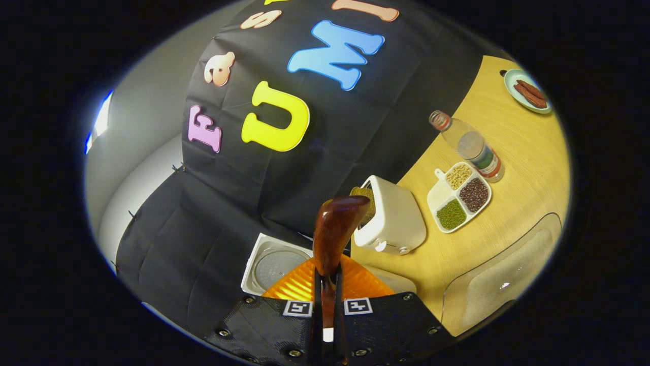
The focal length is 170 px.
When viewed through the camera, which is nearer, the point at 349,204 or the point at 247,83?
the point at 349,204

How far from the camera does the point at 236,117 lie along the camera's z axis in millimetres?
624

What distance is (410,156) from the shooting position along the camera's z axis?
595 mm

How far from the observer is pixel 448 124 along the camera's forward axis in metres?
0.18

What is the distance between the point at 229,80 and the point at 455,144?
0.89 metres

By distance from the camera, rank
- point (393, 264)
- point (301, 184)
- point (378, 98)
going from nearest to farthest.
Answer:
point (393, 264)
point (378, 98)
point (301, 184)

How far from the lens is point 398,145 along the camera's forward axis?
1.908 feet

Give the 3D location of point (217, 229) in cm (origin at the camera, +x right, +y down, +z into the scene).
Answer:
(-75.6, 34.4, 92.3)

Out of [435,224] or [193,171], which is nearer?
[435,224]

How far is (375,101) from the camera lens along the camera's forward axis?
0.50 meters

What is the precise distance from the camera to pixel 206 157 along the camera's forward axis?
0.78m

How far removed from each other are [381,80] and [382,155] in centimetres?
34.3

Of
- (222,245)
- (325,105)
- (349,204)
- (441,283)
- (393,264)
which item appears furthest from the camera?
(222,245)

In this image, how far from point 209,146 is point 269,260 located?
77.7 cm

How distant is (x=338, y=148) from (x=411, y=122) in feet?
1.05

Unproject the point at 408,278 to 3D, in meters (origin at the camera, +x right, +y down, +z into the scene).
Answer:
(0.224, 0.283, 0.330)

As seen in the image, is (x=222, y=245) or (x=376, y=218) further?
(x=222, y=245)

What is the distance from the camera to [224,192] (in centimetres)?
88.9

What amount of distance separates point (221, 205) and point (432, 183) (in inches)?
45.68

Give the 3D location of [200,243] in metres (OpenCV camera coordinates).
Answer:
(-0.880, 0.460, 0.828)

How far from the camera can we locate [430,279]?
26.0 centimetres

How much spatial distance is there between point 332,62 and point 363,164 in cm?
49.5

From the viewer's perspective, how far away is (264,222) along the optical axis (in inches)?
36.61
